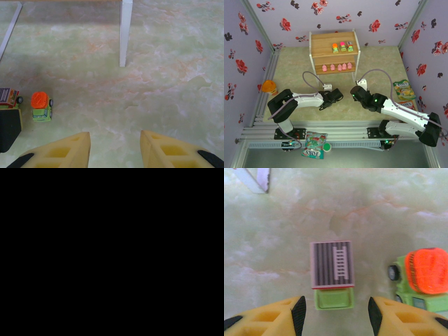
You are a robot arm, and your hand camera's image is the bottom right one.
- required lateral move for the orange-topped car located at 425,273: Right.
